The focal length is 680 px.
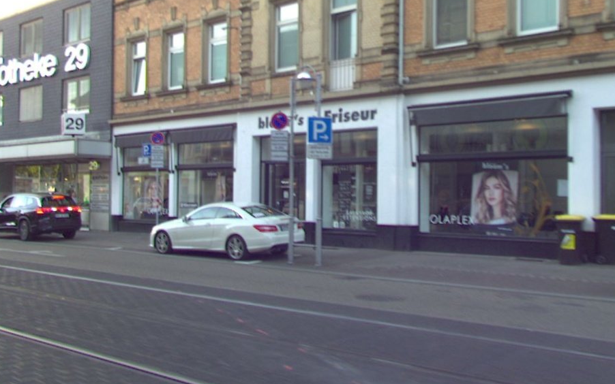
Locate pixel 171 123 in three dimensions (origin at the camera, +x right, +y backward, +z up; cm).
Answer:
(-500, -2482, 244)

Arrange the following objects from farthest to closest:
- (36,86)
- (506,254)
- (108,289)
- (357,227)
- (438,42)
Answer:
(36,86), (357,227), (438,42), (506,254), (108,289)

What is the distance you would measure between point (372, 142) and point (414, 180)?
2515mm

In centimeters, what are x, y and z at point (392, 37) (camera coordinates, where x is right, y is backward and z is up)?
(230, -1850, 410)

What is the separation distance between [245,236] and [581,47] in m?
8.83

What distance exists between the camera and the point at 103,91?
90.3 feet

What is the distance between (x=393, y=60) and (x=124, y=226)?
43.7 ft

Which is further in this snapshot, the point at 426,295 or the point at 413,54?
the point at 413,54

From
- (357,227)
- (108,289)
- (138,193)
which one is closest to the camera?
(108,289)

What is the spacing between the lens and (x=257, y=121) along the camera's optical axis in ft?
71.2

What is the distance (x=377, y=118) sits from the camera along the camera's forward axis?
18691mm

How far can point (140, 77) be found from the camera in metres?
26.6

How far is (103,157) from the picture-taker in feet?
88.1

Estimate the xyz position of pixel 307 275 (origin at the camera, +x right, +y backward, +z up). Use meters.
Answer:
(-0.02, -14.80, -1.77)

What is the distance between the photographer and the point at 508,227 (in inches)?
672

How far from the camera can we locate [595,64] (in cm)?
1520

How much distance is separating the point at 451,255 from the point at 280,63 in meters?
8.08

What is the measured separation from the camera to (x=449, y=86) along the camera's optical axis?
17.3 m

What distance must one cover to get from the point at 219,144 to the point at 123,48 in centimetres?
671

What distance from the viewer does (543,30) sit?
643 inches

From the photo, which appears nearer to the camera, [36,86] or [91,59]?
[91,59]

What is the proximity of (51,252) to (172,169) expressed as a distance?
238 inches
